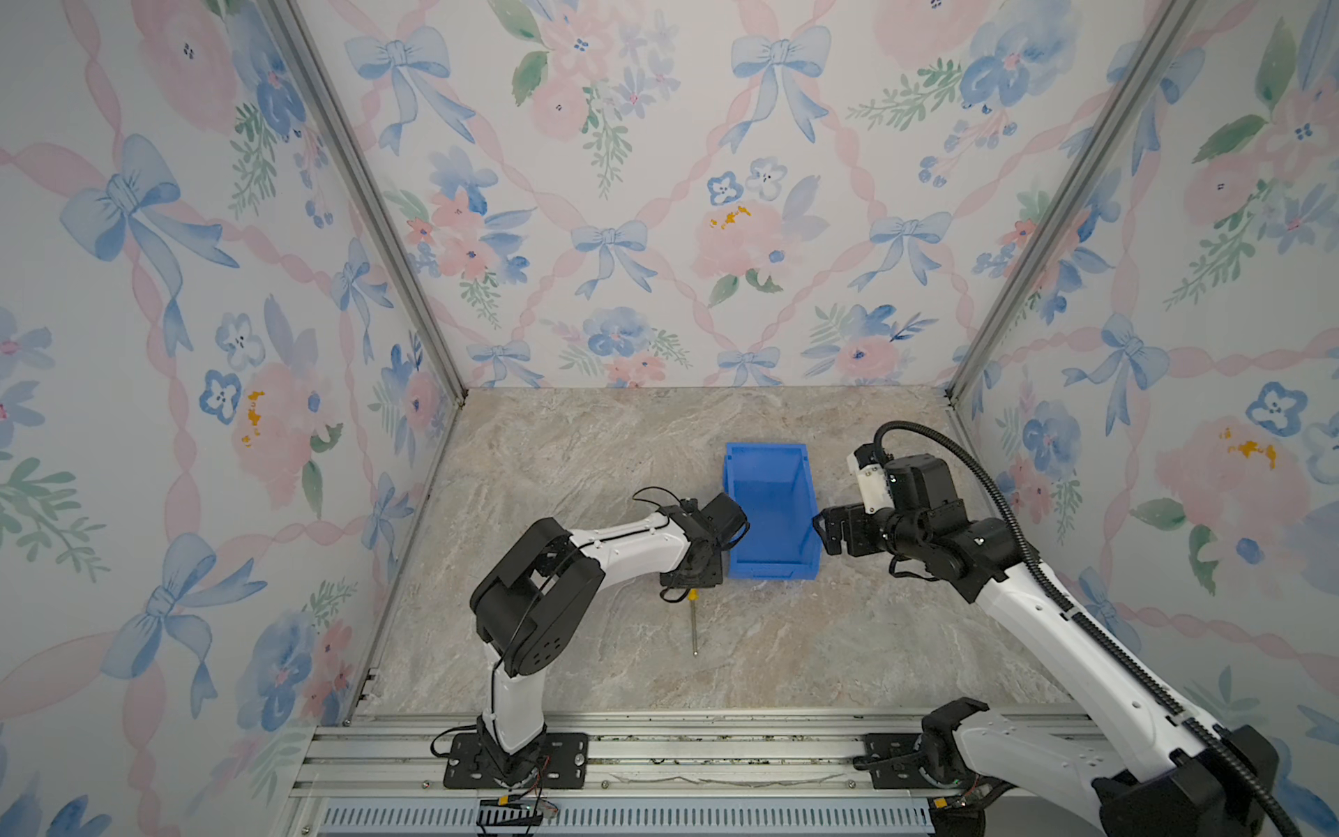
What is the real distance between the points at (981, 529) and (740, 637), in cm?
45.5
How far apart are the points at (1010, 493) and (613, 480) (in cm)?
81.5
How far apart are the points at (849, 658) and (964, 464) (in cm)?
46.2
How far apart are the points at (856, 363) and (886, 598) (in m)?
0.543
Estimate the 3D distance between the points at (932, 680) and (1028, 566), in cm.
42.8
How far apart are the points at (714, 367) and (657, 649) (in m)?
0.636
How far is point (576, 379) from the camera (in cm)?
122.9
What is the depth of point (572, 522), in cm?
100.8
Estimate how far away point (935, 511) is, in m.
0.577
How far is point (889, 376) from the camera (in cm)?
123.6
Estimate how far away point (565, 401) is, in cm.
121.1
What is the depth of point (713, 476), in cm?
108.1
